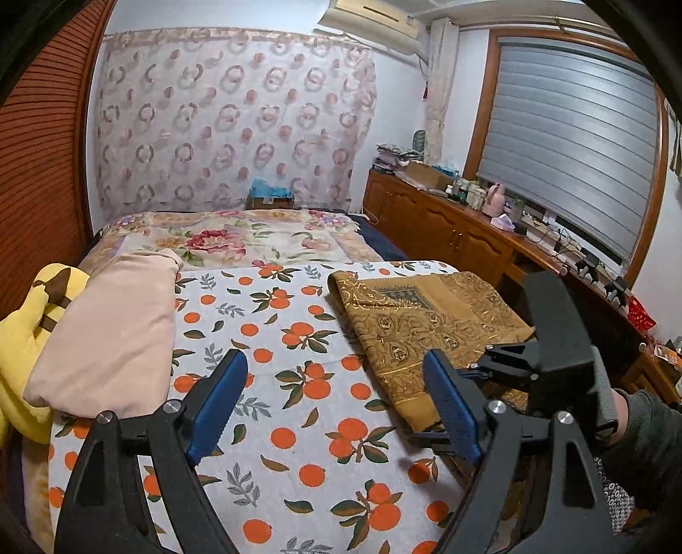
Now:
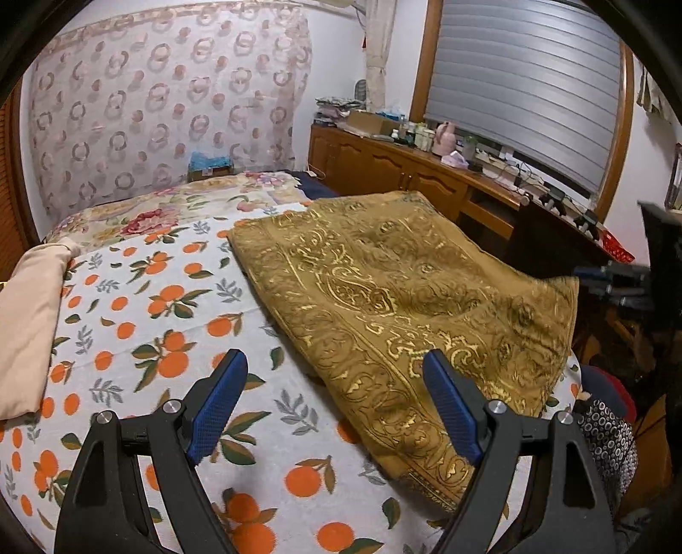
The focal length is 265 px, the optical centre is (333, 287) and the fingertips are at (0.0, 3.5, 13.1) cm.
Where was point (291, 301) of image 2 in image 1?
[395, 353]
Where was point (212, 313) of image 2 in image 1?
[342, 351]
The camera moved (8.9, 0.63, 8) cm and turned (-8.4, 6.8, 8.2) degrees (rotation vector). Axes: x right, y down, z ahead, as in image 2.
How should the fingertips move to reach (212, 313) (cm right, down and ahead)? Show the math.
Match in image 1: (342, 351)
Lens distortion: too large to triangulate
Estimated depth ~ 21.3 cm
Right of the camera ~ -10.6 cm
Down from the camera ~ 2.3 cm
From the fingertips = (right, down, depth) - fingertips = (-10.6, 2.3, 21.3) - (0.0, 3.5, 13.1) = (-10.6, -1.2, 8.2) cm
Between the fingers? no
